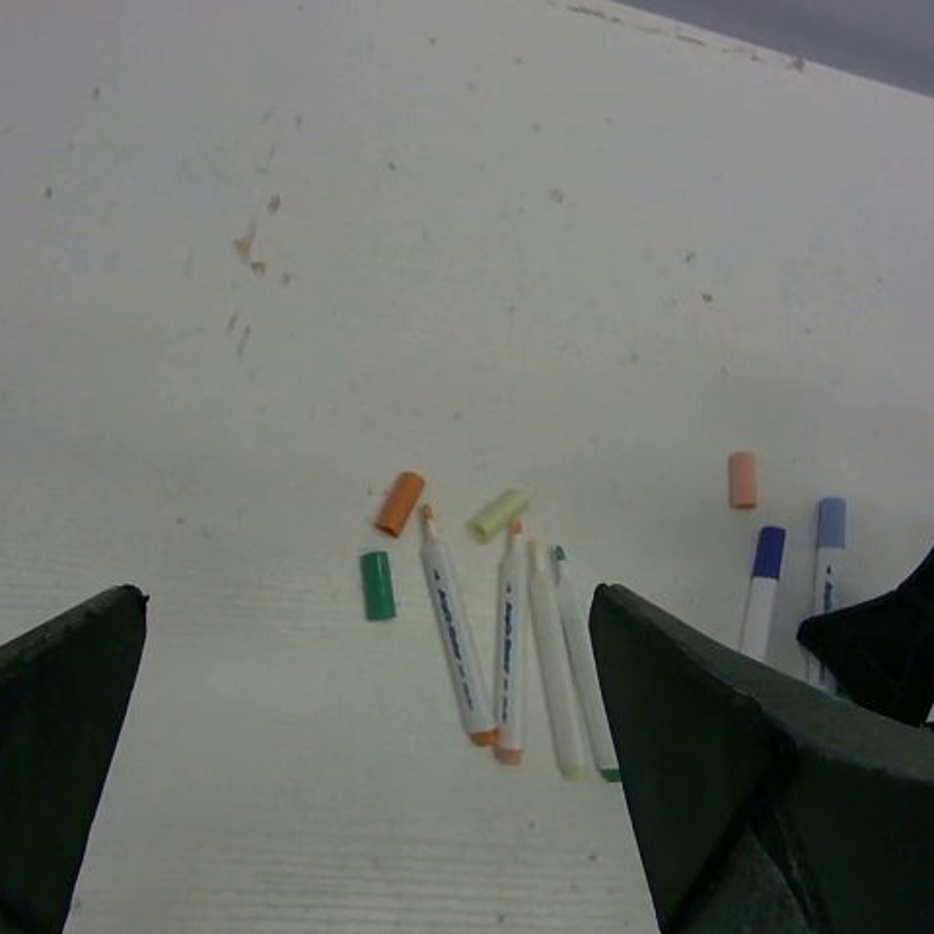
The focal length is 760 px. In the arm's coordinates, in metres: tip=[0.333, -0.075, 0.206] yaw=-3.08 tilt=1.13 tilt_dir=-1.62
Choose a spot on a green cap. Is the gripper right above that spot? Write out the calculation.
Green cap: pixel (374, 563)
Going straight down, the gripper lands at: (287, 648)
Error right in the image ≈ 0.037 m
Error up in the image ≈ 0.039 m
Image right, in the arm's axes = (cos(yaw), sin(yaw)) = (cos(-3.08), sin(-3.08)) = (-0.998, -0.062)
Image up, in the arm's axes = (-sin(yaw), cos(yaw)) = (0.062, -0.998)
Move = error right × image right + error up × image up = 0.037 × (-0.998, -0.062) + 0.039 × (0.062, -0.998) = (-0.035, -0.041) m
New position = tip + move = (0.333, -0.075) + (-0.035, -0.041) = (0.298, -0.116) m
Length of the move = √((-0.035)² + (-0.041)²) = 0.054 m
Lined up (within 0.02 m)? 0.054 ≥ 0.02, so no
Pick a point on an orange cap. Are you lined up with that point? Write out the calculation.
Orange cap: pixel (399, 504)
Going straight down, the gripper lands at: (287, 648)
Error right in the image ≈ 0.048 m
Error up in the image ≈ 0.066 m
Image right, in the arm's axes = (cos(yaw), sin(yaw)) = (cos(-3.08), sin(-3.08)) = (-0.998, -0.062)
Image up, in the arm's axes = (-sin(yaw), cos(yaw)) = (0.062, -0.998)
Move = error right × image right + error up × image up = 0.048 × (-0.998, -0.062) + 0.066 × (0.062, -0.998) = (-0.044, -0.069) m
New position = tip + move = (0.333, -0.075) + (-0.044, -0.069) = (0.289, -0.144) m
Length of the move = √((-0.044)² + (-0.069)²) = 0.082 m
Lined up (within 0.02 m)? 0.082 ≥ 0.02, so no
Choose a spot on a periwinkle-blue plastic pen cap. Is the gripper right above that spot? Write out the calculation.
Periwinkle-blue plastic pen cap: pixel (831, 510)
Going straight down, the gripper lands at: (287, 648)
Error right in the image ≈ 0.305 m
Error up in the image ≈ 0.081 m
Image right, in the arm's axes = (cos(yaw), sin(yaw)) = (cos(-3.08), sin(-3.08)) = (-0.998, -0.062)
Image up, in the arm's axes = (-sin(yaw), cos(yaw)) = (0.062, -0.998)
Move = error right × image right + error up × image up = 0.305 × (-0.998, -0.062) + 0.081 × (0.062, -0.998) = (-0.299, -0.100) m
New position = tip + move = (0.333, -0.075) + (-0.299, -0.100) = (0.034, -0.175) m
Length of the move = √((-0.299)² + (-0.100)²) = 0.315 m
Lined up (within 0.02 m)? 0.315 ≥ 0.02, so no
